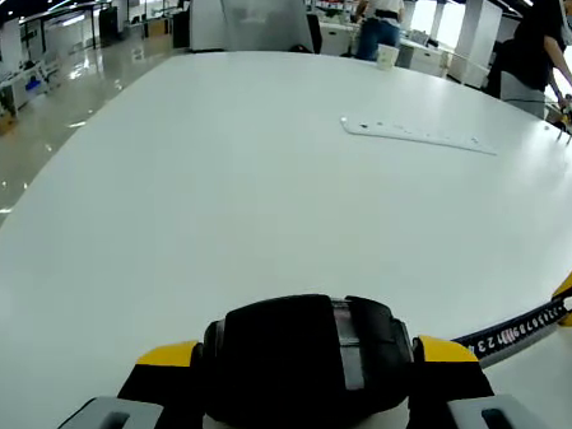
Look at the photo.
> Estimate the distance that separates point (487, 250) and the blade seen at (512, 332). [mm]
About 97 millimetres
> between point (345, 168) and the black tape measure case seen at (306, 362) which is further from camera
Point (345, 168)
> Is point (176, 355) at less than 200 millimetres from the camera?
Yes
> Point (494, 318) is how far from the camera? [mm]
About 159 millimetres
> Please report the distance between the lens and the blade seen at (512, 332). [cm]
About 14.1 centimetres
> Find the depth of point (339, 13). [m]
About 3.697 metres
